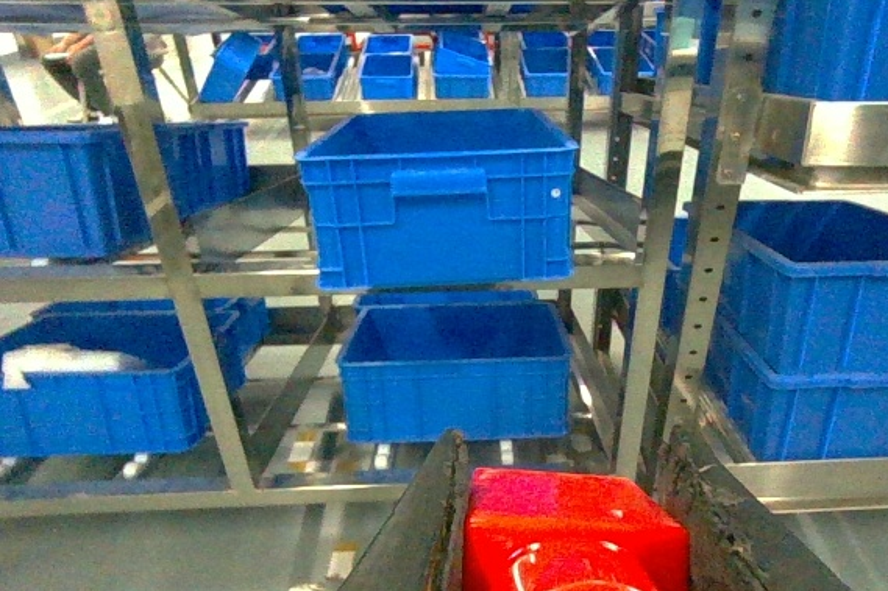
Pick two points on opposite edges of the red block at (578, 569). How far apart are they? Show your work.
Actual size ≈ 3.0 cm
Edges: (464, 569), (687, 569)
Size in the image = 687 - 464 = 223 px
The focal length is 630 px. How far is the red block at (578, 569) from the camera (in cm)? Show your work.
Depth = focal length · actual size / size in the image = 630 · 3.0 / 223 = 8.5 cm
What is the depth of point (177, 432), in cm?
114.3
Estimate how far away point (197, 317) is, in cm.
89.2
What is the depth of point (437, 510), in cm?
7.5
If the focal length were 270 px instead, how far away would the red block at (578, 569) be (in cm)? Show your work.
Depth = focal length · actual size / size in the image = 270 · 3.0 / 223 = 3.6 cm
